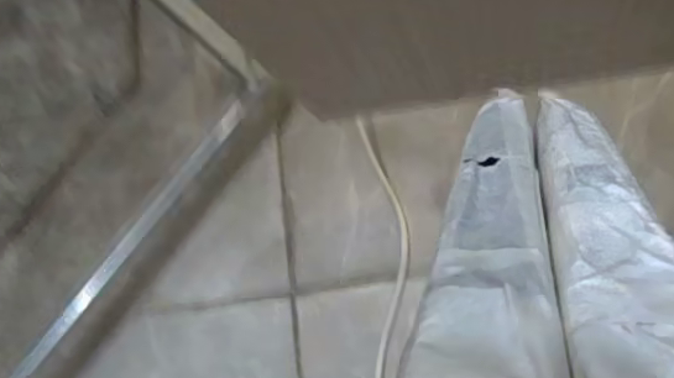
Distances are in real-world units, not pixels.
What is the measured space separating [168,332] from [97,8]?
287 millimetres

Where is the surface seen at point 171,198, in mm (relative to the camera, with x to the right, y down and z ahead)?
(-131, 8, 662)

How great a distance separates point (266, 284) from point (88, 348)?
0.480 ft

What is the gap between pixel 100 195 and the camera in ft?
2.244

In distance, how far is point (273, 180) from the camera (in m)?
0.693

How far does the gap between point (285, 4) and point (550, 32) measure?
134 mm

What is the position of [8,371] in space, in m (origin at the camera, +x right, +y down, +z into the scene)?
(-0.252, 0.141, 0.665)

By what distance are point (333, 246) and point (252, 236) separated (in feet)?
0.223

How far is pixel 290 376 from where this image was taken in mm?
650

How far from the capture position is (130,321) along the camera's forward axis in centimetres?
68.2

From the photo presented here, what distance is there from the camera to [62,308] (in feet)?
2.179

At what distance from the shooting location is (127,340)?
0.679m

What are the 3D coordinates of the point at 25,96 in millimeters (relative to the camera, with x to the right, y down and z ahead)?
(-263, -78, 720)

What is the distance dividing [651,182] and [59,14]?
52.6 cm

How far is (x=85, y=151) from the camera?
698 mm

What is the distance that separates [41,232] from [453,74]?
16.23 inches

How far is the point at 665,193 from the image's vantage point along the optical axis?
62.7 cm

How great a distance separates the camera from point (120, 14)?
720mm
